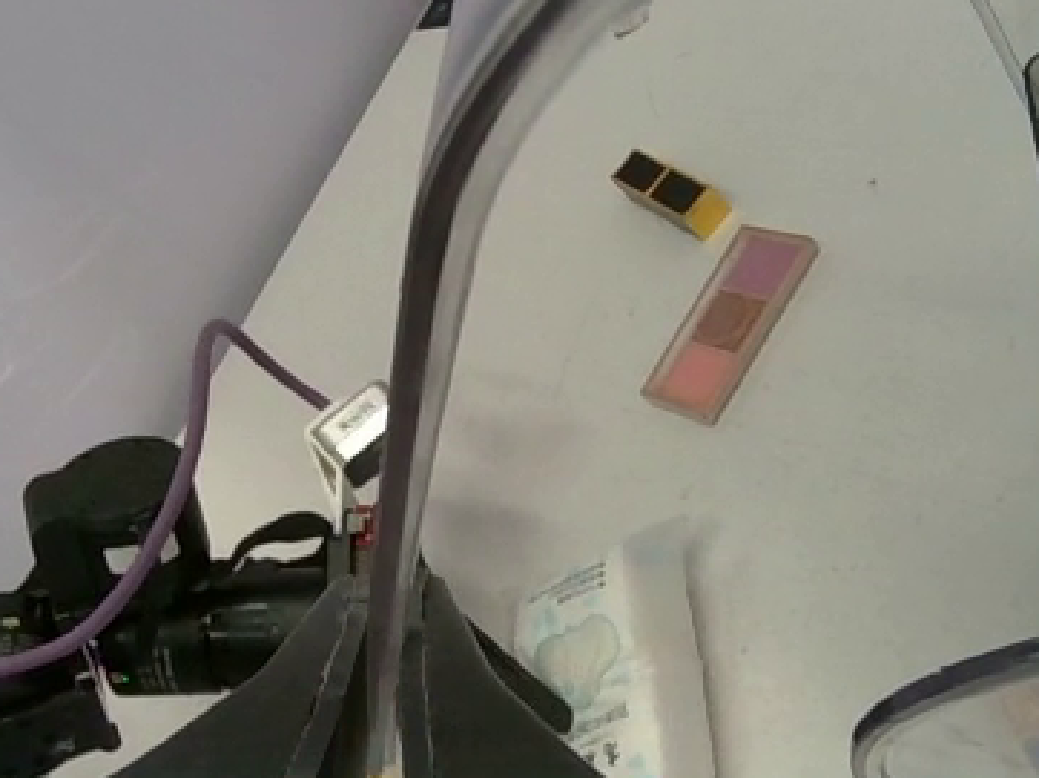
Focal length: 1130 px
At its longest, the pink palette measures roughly 10.7cm.
